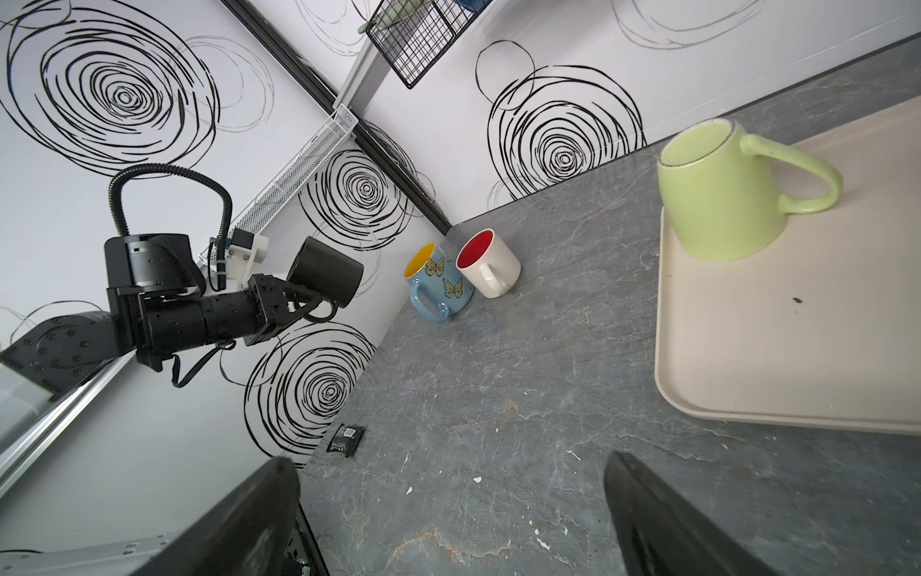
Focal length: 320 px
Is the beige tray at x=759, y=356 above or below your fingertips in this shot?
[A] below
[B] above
B
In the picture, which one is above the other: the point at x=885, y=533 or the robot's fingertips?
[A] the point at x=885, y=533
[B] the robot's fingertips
B
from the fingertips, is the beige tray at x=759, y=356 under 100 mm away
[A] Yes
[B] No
B
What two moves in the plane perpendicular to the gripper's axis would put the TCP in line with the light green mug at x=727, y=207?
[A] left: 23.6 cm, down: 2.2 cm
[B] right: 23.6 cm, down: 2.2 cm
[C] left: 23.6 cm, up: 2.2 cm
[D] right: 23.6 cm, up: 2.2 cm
D
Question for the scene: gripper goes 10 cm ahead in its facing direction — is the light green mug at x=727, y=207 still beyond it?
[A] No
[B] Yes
B
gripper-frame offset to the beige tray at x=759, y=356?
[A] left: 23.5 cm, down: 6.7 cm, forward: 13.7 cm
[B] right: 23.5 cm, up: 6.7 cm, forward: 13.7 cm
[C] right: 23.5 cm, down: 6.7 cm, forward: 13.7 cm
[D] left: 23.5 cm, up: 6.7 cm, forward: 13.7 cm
C
